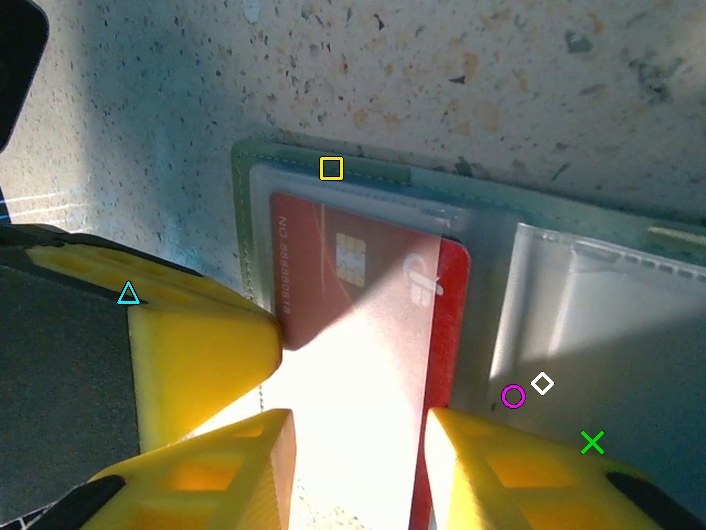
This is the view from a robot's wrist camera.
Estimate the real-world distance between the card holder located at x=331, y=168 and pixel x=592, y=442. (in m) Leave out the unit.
0.078

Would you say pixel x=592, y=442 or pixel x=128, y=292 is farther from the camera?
pixel x=128, y=292

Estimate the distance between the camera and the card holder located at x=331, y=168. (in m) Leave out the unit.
0.104

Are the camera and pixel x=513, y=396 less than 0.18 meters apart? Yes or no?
Yes.

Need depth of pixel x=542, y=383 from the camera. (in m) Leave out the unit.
0.076

